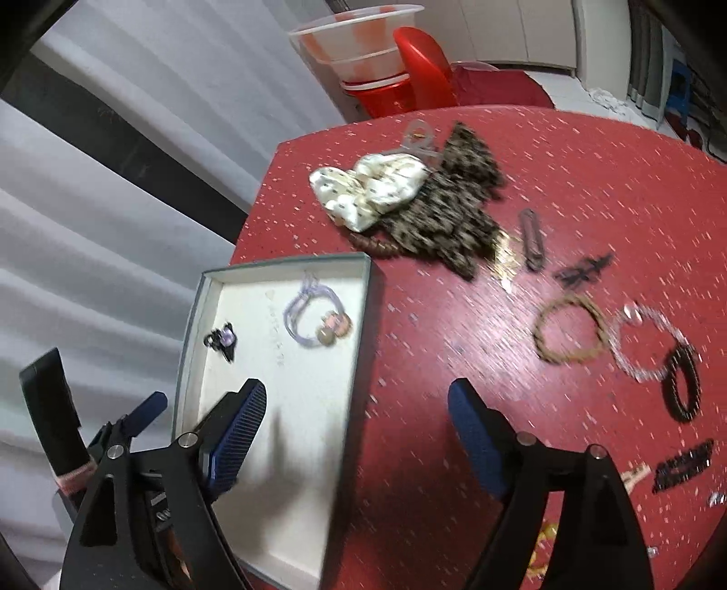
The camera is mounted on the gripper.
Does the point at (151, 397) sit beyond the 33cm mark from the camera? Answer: no
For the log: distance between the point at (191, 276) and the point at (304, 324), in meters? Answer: 0.326m
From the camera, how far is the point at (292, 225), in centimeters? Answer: 30.0cm
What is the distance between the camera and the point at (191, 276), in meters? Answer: 0.438m
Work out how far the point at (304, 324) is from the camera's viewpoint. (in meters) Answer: 0.243m
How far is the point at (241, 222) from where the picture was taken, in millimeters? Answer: 619mm
